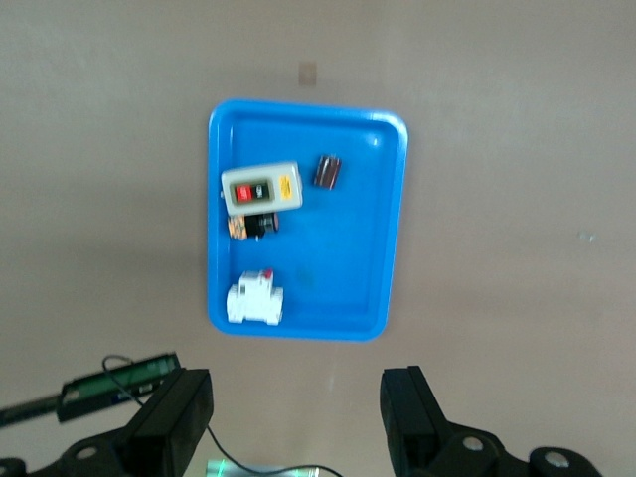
Estimate, in the real 3D scene, the distance from the blue tray at (378, 248) to the point at (534, 194).
Answer:
Roughly 242 mm.
How far from the camera would you say the blue tray at (378, 248) is?
Answer:
Roughly 565 mm.
the depth at the point at (478, 459)?
Answer:
Roughly 112 mm.
Is the point at (331, 458) nearer to the camera than the point at (230, 153), or the other way round?
Answer:
The point at (230, 153).
Any idea how far the point at (478, 459) is from the point at (331, 458)?
Answer:
Roughly 643 mm.
Next, the distance between the point at (31, 191) and the point at (230, 153).
Answer:
Roughly 291 mm.
The point at (31, 191) is how far from the camera?
Answer:
Roughly 543 mm.
If you measured straight from the point at (603, 193) to the point at (618, 89) with a ruler, what would you get?
Answer:
Roughly 142 mm.
